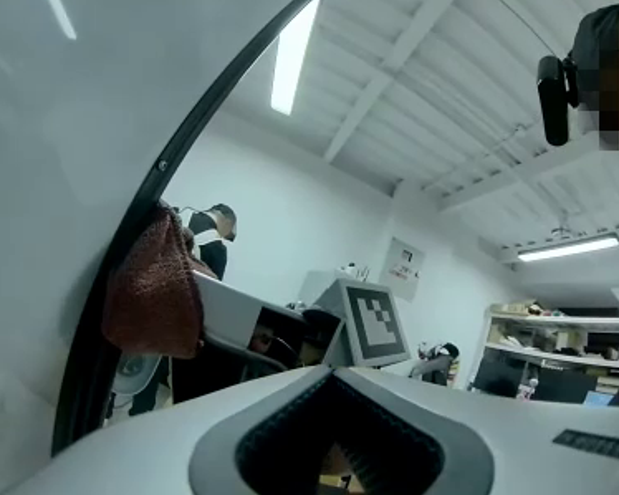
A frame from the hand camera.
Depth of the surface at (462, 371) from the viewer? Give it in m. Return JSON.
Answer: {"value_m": 2.61}
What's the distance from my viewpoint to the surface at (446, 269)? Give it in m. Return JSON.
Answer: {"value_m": 2.72}
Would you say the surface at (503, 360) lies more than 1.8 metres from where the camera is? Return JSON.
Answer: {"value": true}
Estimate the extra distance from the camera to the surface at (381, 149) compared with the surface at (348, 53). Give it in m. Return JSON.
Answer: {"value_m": 0.96}
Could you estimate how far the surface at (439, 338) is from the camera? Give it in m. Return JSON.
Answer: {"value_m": 2.57}
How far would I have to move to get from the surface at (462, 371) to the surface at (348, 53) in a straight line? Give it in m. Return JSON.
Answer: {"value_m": 3.56}
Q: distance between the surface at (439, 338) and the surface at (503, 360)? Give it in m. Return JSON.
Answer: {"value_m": 1.16}
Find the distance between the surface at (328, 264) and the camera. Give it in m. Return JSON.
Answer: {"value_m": 2.51}
